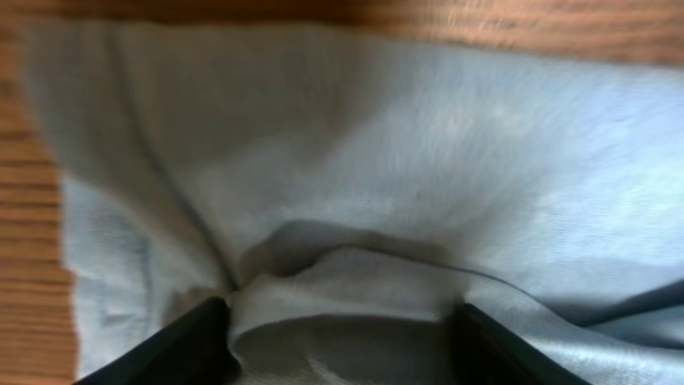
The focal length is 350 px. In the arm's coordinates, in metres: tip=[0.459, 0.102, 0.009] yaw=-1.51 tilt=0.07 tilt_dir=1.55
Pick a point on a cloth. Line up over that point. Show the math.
Cloth: at (328, 174)
Going straight down, the gripper lands at: (339, 316)
Offset right in the image ≈ -0.004 m
Offset up in the image ≈ 0.038 m
Image right, in the arm's axes = (cos(yaw), sin(yaw)) = (cos(-1.51), sin(-1.51)) = (0.061, -0.998)
Image up, in the arm's axes = (-sin(yaw), cos(yaw)) = (0.998, 0.061)
Move = offset right × image right + offset up × image up = -0.004 × (0.061, -0.998) + 0.038 × (0.998, 0.061) = (0.038, 0.006) m
Goal = tip + move = (0.459, 0.102) + (0.038, 0.006) = (0.497, 0.108) m
Length of the move = √(0.038² + 0.006²) = 0.038 m
Lined up before moving (within 0.02 m)? 0.038 ≥ 0.02, so no
